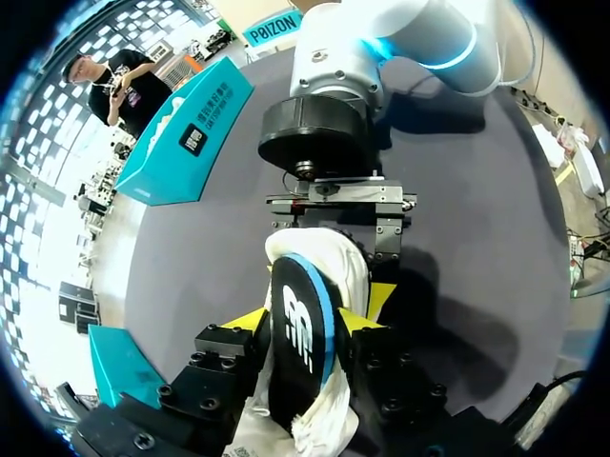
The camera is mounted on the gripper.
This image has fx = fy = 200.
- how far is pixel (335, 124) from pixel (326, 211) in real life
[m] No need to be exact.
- That's roughly 0.15 m.
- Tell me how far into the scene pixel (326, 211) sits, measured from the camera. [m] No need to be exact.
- Approximately 0.24 m.
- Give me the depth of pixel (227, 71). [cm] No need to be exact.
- Close to 35 cm.
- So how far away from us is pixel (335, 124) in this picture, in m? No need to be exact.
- Around 0.09 m.
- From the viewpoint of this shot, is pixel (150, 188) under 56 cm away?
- Yes
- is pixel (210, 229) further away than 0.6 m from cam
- No
